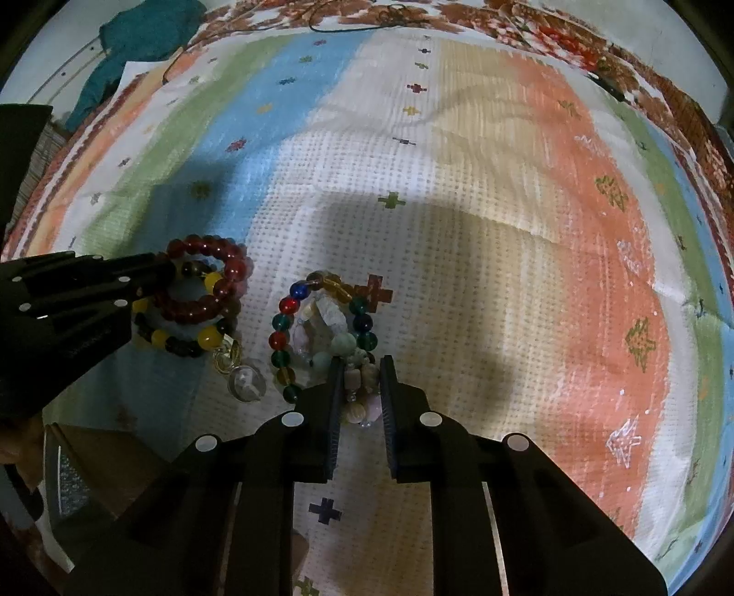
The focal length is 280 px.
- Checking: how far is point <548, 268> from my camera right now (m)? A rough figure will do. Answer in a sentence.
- The depth is 0.14 m.
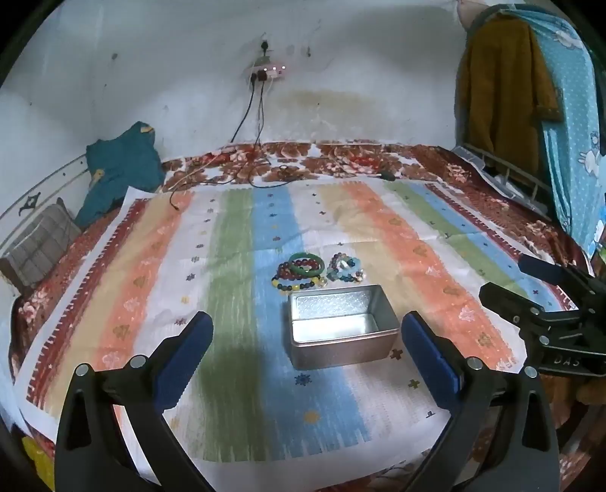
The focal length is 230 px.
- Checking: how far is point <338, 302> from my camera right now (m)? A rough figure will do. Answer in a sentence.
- The depth is 0.34 m.
